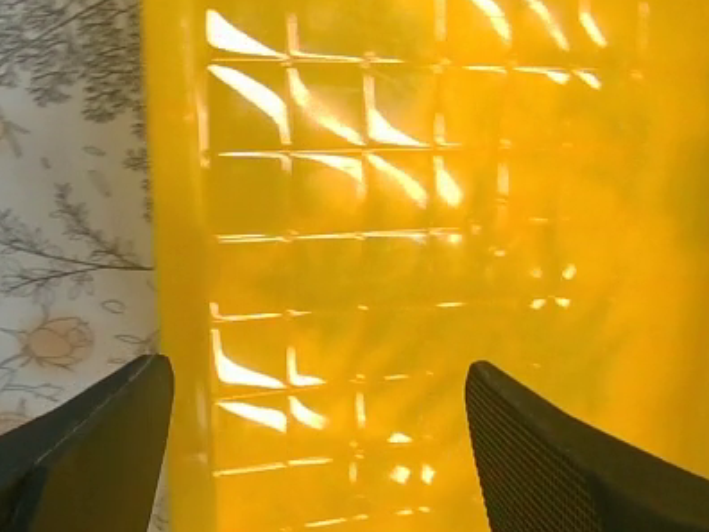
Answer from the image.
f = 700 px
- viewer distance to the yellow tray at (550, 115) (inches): 9.7
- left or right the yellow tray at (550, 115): right
